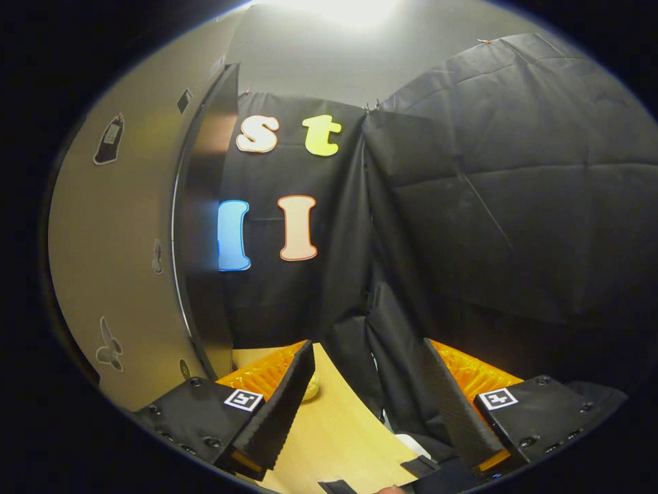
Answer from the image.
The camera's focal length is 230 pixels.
checking depth order, point [345, 143] or point [453, 100] nearer the camera?
point [453, 100]

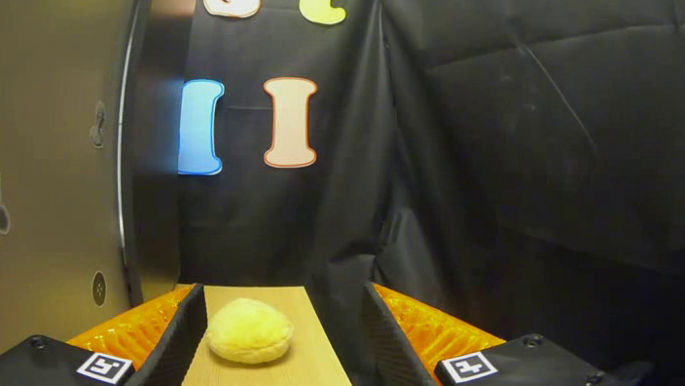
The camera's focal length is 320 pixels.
checking depth order, point [414, 356] or point [275, 64] nearer the camera?
point [414, 356]

